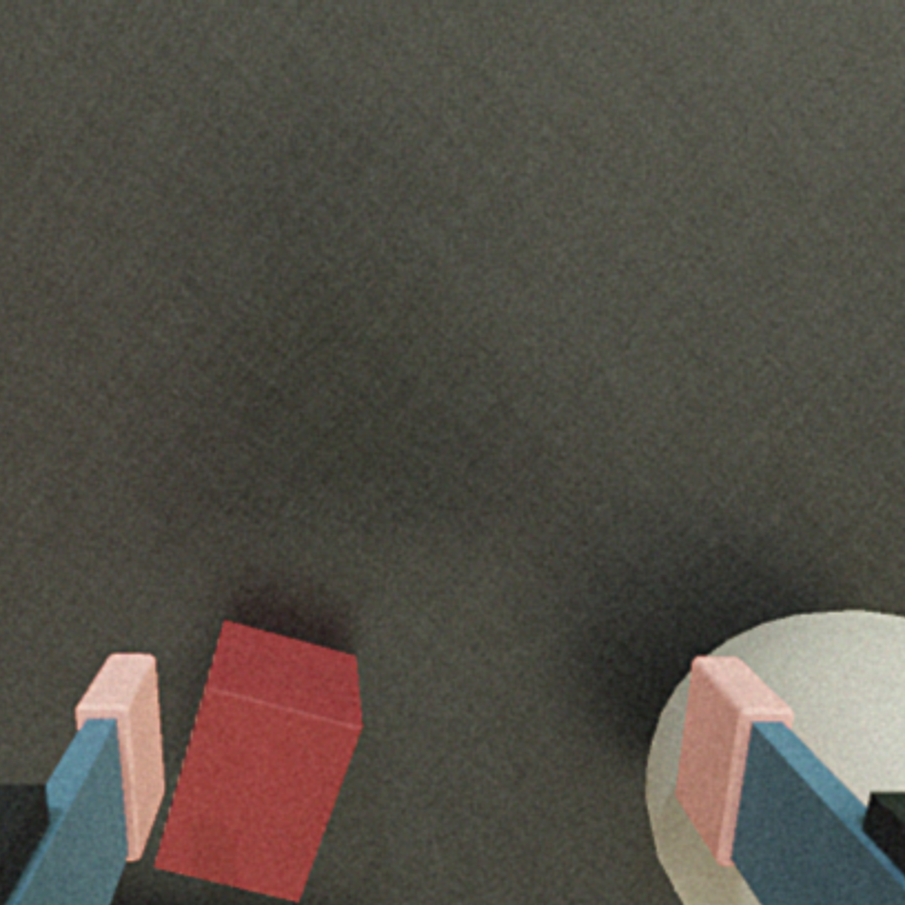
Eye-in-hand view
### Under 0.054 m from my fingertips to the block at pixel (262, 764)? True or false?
true

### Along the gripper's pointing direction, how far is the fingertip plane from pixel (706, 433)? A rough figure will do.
Around 0.05 m to go.

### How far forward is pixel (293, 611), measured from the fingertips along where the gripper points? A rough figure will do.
0.05 m along the approach axis.

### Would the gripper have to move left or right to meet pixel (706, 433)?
Right!

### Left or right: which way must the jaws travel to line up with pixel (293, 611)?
It's left for pixel (293, 611).

